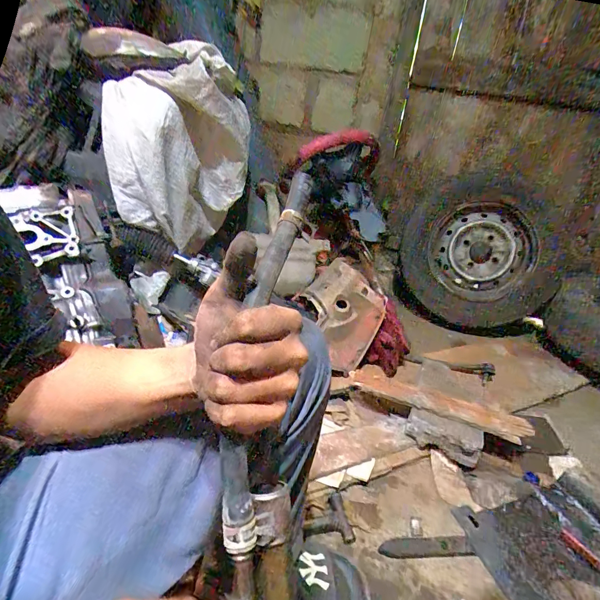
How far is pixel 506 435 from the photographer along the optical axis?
831 millimetres

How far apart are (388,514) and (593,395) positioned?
724 mm

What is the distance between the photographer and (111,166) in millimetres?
910

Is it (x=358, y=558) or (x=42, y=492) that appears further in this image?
(x=358, y=558)

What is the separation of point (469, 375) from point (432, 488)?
0.41 metres

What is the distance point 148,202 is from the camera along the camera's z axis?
3.083 feet

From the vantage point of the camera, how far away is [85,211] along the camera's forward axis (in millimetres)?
791

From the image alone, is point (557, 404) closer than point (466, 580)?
No

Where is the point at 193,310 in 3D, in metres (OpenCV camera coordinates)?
(-0.311, 0.031, 1.073)

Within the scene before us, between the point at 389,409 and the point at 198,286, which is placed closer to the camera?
the point at 389,409

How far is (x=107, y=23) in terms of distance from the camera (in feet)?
2.65

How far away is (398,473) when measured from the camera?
0.82 meters

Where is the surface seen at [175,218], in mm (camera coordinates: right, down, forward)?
(-330, -218, 976)

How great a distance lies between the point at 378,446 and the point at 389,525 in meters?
0.16

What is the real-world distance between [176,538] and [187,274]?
0.79 m

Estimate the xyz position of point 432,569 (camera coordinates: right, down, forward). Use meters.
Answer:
(0.240, 0.487, 0.663)

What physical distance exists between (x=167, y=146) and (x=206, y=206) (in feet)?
0.72

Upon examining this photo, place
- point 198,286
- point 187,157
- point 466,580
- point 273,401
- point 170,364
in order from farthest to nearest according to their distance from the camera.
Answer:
point 198,286, point 187,157, point 466,580, point 170,364, point 273,401

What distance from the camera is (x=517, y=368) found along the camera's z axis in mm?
1075

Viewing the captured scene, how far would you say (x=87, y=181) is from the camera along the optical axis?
0.92 metres

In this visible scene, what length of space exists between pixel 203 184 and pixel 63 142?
0.34m

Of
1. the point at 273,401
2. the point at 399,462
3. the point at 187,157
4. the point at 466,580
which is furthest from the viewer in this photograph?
the point at 187,157

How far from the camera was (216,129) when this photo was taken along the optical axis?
87.7 centimetres
